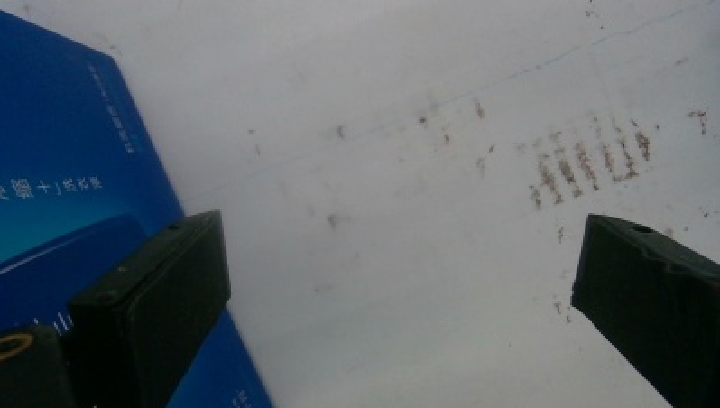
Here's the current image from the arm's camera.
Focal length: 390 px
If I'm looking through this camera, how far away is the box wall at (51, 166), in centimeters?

14.4 cm

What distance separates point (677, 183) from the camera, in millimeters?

222 mm

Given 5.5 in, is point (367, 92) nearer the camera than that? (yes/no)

no

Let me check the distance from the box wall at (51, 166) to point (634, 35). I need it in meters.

0.283 m

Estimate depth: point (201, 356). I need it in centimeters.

19.2 cm

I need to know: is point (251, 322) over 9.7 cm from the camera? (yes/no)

yes

